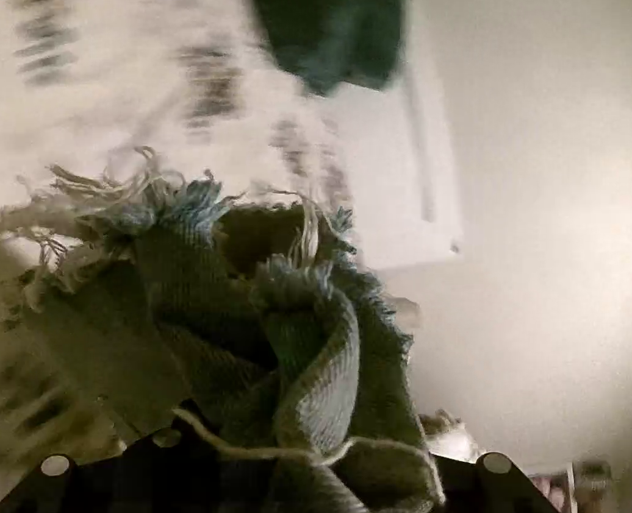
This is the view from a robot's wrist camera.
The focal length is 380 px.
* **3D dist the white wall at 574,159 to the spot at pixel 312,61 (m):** 1.3
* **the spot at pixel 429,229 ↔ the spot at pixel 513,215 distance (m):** 0.4
